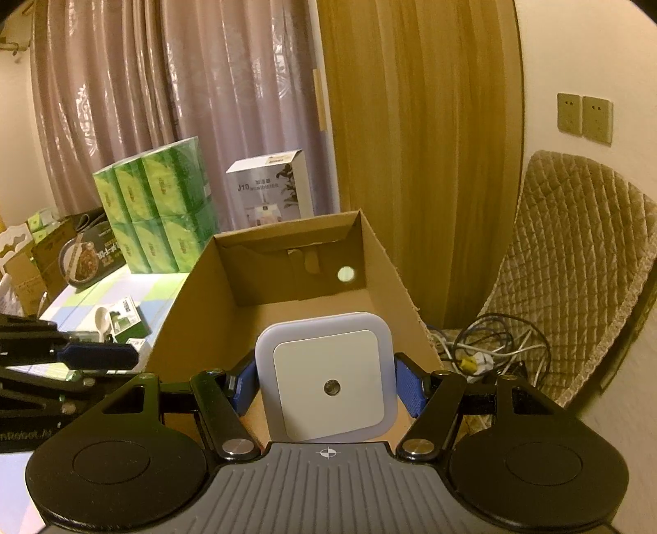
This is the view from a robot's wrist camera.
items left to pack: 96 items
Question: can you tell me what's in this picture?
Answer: a gripper holds a rounded square white device in front of an open cardboard box, with green packs stacked on a table, a curtain, and a chair with a quilted cover and tangled cables around it.

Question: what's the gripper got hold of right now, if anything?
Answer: a rounded square white device

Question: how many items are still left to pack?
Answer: there are 96 items left to pack.

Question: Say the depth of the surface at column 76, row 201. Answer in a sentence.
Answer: The surface at column 76, row 201 sits about 147.9 cm away.

